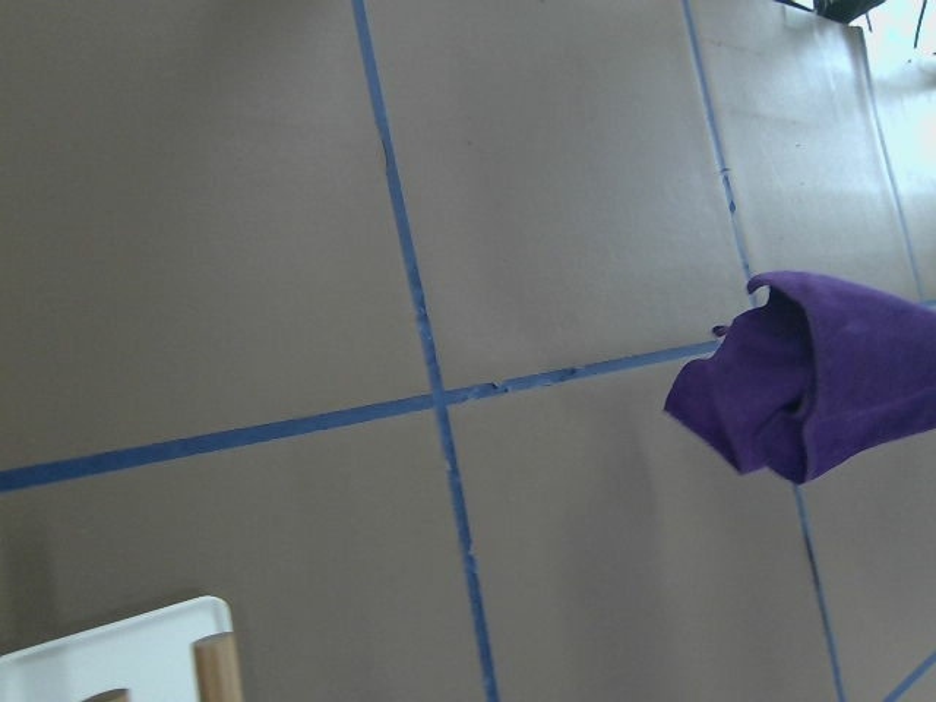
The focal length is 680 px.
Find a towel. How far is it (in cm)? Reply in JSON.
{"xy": [821, 376], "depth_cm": 41.5}
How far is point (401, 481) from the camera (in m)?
0.433
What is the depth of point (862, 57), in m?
0.971
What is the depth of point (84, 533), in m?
0.331
